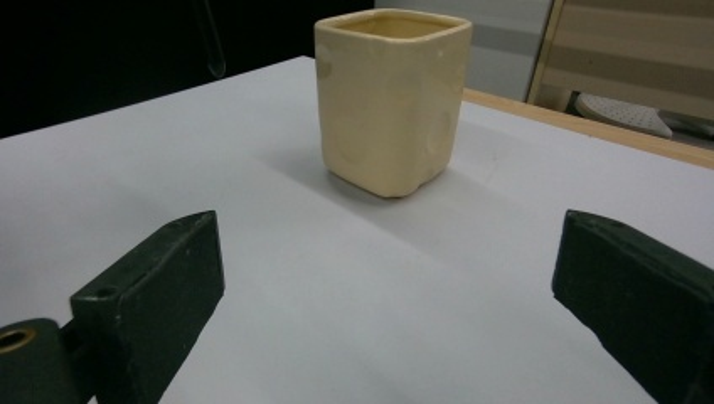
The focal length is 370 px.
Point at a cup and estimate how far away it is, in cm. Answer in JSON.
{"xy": [389, 51], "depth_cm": 19.5}
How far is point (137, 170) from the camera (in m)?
0.299
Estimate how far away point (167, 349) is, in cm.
6.9
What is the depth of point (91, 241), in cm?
23.0
